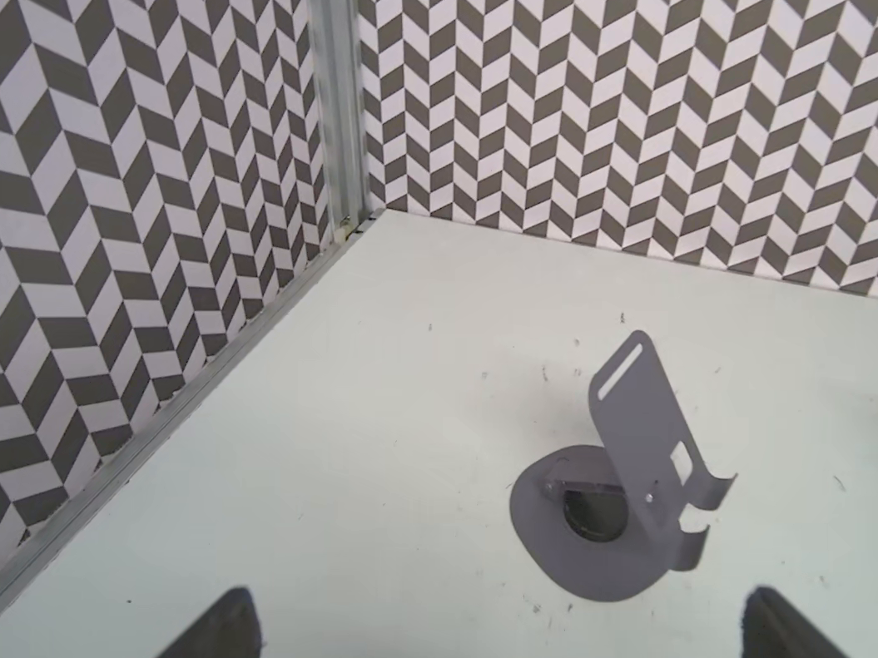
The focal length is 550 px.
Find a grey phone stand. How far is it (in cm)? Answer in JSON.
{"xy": [597, 502], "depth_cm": 29.2}
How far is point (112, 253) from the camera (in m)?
0.338
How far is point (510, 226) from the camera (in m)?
0.576
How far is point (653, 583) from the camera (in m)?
0.266
